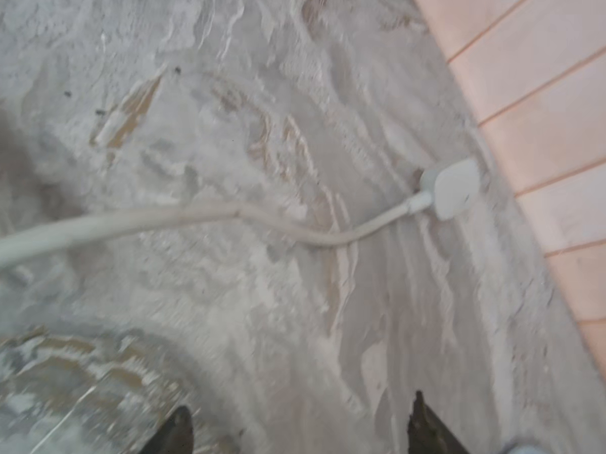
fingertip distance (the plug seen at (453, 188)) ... 21 cm
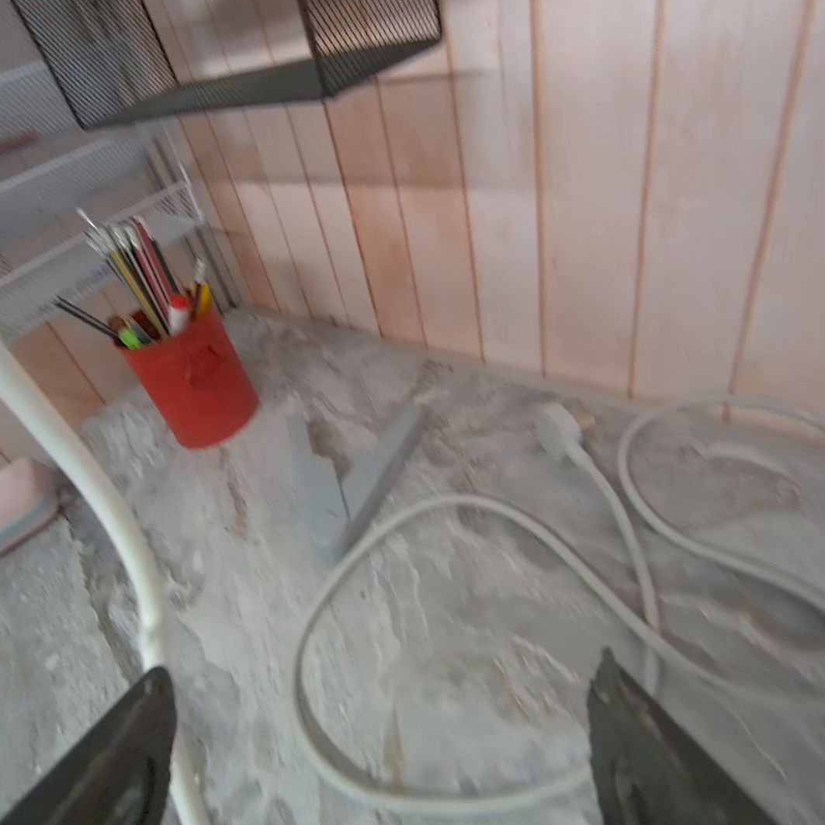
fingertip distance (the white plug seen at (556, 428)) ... 30 cm
